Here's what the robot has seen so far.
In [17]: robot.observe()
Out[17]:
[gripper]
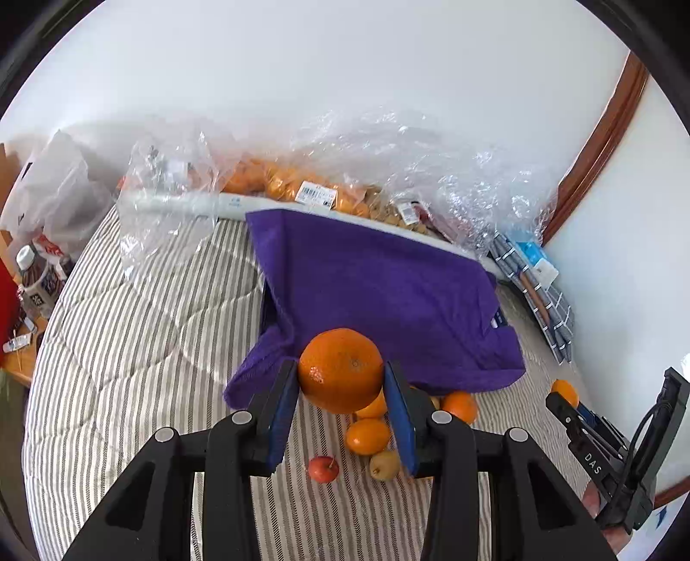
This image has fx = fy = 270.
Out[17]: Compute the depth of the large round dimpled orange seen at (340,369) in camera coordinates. The depth is 0.107 metres.
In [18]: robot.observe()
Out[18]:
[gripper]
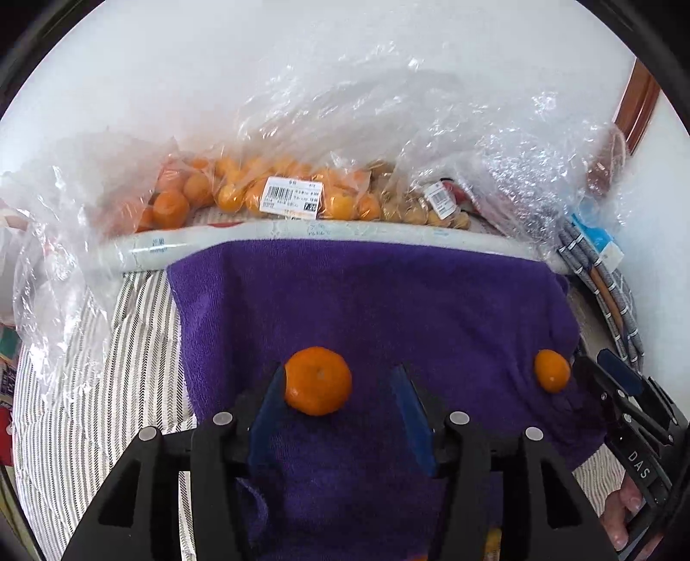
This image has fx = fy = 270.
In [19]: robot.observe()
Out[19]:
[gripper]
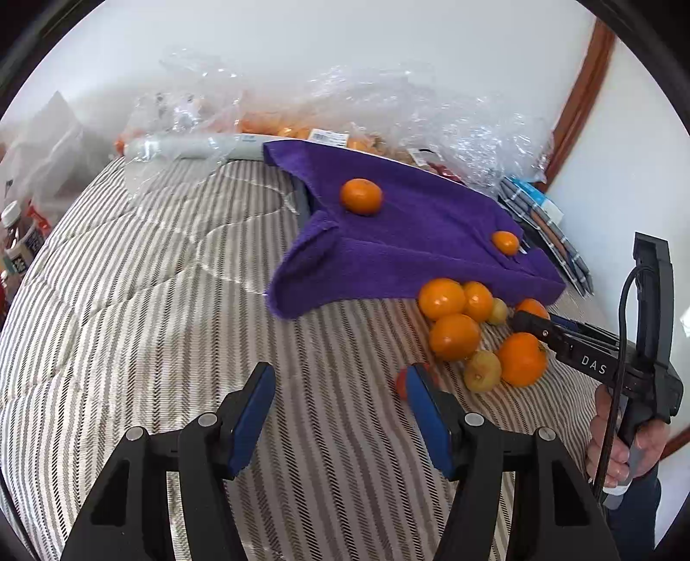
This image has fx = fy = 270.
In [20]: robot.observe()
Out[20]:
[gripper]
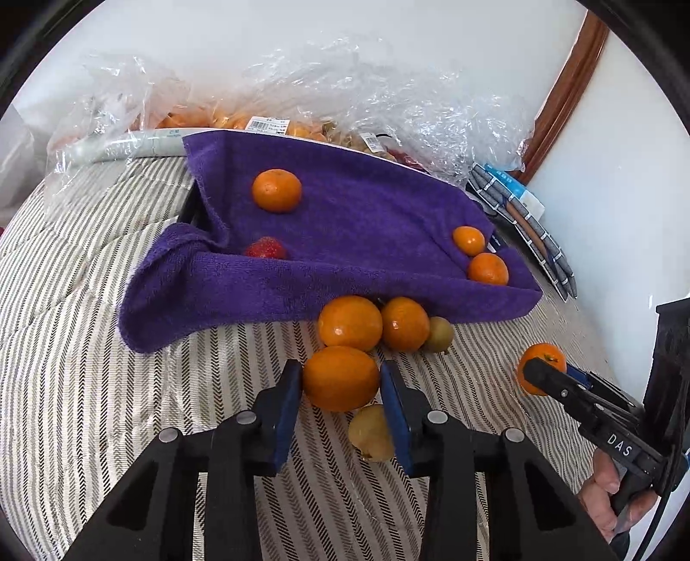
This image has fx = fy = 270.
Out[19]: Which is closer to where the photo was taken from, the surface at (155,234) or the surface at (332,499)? the surface at (332,499)
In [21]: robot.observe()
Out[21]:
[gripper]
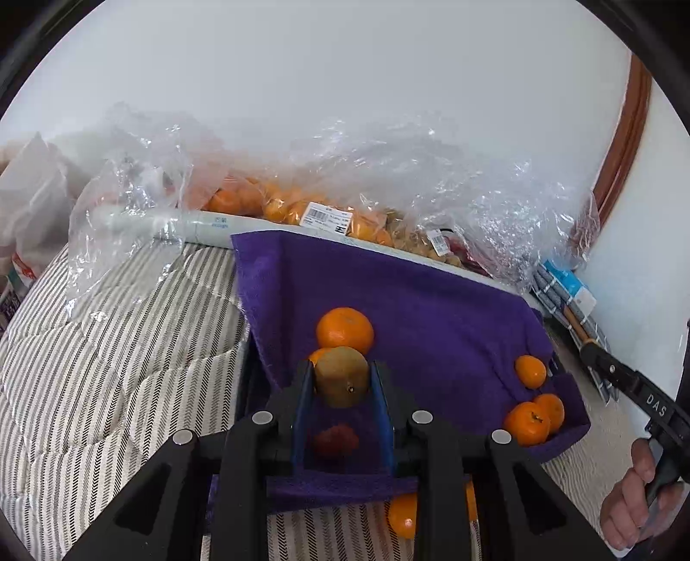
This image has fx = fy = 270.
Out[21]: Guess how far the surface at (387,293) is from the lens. 0.263 metres.
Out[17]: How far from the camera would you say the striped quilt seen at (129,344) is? Looks like 0.186 metres.
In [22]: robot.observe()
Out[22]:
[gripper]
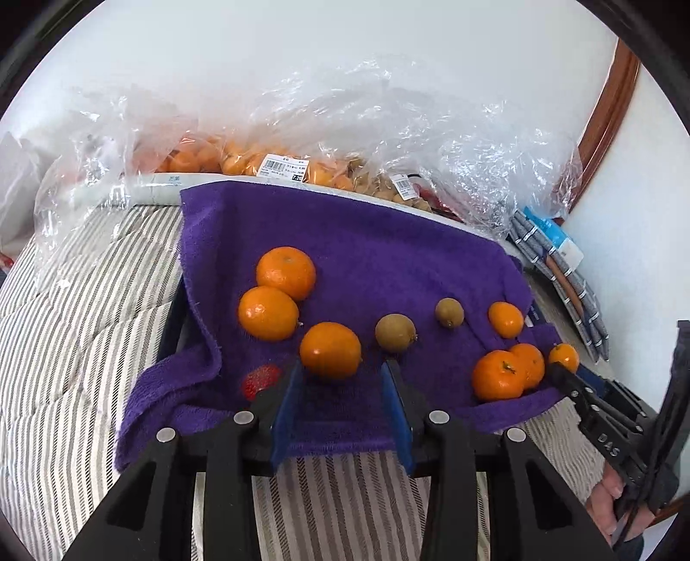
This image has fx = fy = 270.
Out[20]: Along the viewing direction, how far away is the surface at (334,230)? That's 0.215 metres.
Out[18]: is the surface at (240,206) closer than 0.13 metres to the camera no
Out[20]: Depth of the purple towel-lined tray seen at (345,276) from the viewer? Close to 0.139 metres.
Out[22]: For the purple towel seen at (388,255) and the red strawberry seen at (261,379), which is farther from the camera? Farther: the purple towel
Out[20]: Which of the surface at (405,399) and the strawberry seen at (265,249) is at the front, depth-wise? The surface at (405,399) is closer to the camera.
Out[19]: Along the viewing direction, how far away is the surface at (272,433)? About 0.110 metres.
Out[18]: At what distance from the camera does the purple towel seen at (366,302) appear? That's 0.201 metres.
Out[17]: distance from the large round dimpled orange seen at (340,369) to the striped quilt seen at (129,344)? Approximately 0.213 metres.
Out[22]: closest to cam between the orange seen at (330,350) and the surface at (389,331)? The orange seen at (330,350), it seems.
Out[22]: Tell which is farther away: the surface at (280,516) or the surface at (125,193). The surface at (125,193) is further.
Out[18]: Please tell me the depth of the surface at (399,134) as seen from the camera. The surface at (399,134) sits about 0.247 metres away.
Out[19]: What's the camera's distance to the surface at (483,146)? The camera is 0.369 metres from the surface at (483,146).
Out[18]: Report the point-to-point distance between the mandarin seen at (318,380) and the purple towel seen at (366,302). About 0.083 metres, straight-line.
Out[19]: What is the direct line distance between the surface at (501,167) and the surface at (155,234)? I get 0.519 metres.
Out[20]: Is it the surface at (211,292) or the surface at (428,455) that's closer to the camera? The surface at (428,455), by the look of it.
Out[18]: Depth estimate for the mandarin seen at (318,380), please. 0.136 metres.
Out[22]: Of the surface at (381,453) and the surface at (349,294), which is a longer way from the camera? The surface at (349,294), I'd say.
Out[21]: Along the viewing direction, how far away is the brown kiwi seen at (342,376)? Looks like 0.110 metres.
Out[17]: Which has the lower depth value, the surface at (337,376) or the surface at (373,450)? Going with the surface at (337,376).
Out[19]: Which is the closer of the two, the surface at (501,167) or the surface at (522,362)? The closer one is the surface at (522,362).
